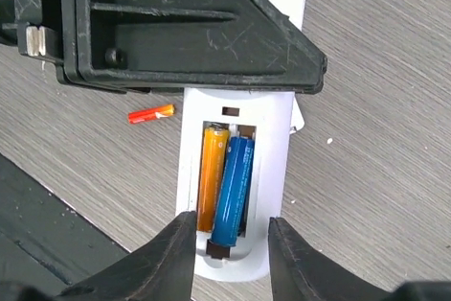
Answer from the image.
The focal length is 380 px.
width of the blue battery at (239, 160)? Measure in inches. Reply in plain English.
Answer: It's about 0.4 inches across.
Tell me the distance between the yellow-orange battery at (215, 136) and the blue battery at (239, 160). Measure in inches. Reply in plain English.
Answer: Close to 0.5 inches.
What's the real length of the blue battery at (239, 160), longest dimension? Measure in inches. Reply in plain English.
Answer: Estimated 1.7 inches.
